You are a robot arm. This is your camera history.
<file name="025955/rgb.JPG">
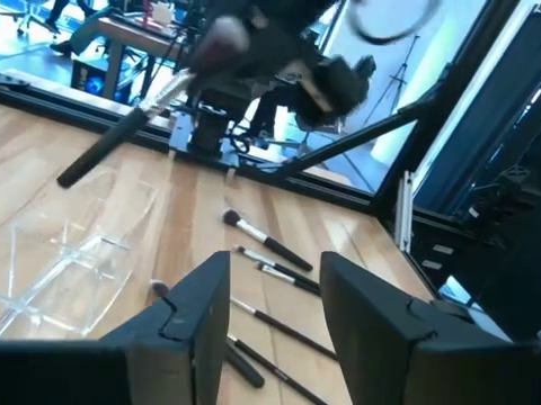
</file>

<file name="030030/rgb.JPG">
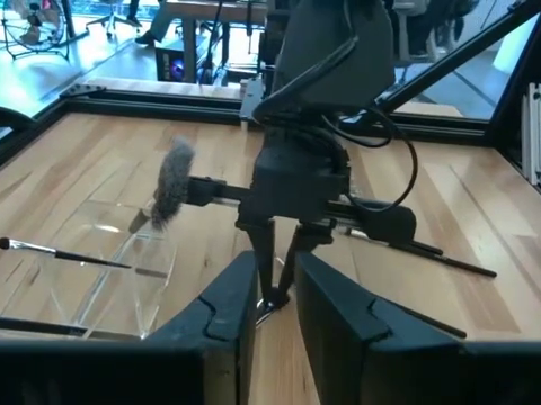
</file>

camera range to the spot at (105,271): 32.6cm
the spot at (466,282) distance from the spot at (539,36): 38.1cm
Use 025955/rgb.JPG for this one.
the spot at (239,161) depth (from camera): 65.2cm
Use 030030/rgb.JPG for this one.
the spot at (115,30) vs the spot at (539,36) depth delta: 338.4cm
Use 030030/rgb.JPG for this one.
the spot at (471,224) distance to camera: 43.8cm
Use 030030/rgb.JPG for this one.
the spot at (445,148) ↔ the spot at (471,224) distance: 20.1cm
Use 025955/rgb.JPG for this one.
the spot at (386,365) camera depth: 7.0cm
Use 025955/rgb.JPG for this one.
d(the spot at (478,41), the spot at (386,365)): 66.1cm
